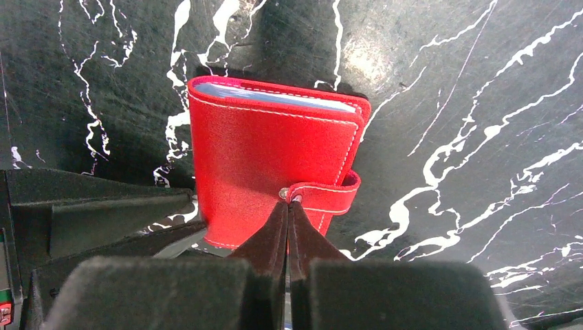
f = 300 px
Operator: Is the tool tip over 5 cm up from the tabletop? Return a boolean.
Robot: false
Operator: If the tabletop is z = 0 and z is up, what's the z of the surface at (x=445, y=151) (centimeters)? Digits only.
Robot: 0.0
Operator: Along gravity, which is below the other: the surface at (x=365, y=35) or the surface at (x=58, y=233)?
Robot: surface at (x=365, y=35)
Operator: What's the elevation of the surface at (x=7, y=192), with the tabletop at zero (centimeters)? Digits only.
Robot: 4.1
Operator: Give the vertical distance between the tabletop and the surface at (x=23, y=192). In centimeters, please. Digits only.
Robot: 3.9
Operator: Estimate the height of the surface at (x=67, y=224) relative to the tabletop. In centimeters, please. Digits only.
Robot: 4.0
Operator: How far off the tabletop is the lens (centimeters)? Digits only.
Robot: 12.0
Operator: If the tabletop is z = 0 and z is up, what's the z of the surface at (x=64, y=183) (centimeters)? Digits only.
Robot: 2.7
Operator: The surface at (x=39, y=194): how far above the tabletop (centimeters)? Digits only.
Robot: 3.7
